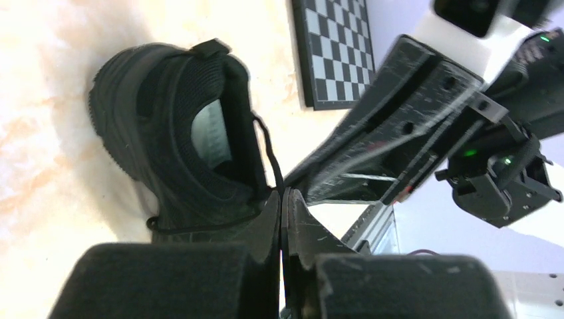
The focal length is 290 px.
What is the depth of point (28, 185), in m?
0.184
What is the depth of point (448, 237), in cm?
73.7
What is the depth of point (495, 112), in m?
0.162
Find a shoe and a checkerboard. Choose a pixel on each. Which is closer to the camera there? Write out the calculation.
Shoe: at (173, 117), depth ≈ 17.4 cm
Checkerboard: at (330, 20), depth ≈ 50.8 cm
Compare the depths: 17.4 < 50.8
Closer: shoe
